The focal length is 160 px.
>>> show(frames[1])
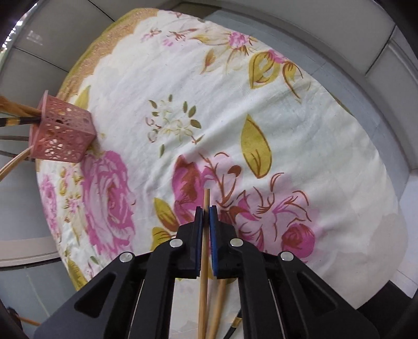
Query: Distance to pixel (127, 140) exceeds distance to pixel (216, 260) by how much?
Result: I'd say 10.7 centimeters.
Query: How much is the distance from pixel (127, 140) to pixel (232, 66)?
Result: I get 14.6 centimeters.
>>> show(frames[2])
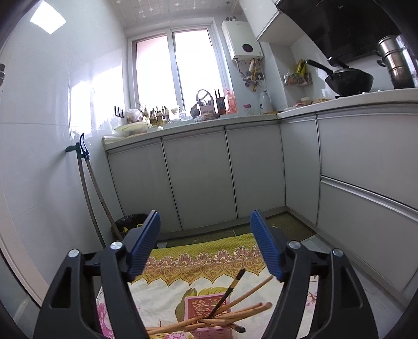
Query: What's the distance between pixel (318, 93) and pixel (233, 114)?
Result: They're about 87.6 centimeters apart.
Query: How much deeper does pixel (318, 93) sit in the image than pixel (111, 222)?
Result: Just about 46.5 centimeters.
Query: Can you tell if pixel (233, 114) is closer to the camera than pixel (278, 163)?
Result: No
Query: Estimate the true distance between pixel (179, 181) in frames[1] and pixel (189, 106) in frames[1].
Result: The distance is about 7.4 centimeters.
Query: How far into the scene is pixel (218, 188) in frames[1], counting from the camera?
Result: Roughly 13.6 centimeters.
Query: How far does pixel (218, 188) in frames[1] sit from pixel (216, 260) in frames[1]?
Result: 7.3 centimeters
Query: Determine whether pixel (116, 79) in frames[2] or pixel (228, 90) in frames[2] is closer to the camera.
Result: Pretty sure it's pixel (116, 79) in frames[2].
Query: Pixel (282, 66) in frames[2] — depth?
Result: The depth is 116.5 centimeters.
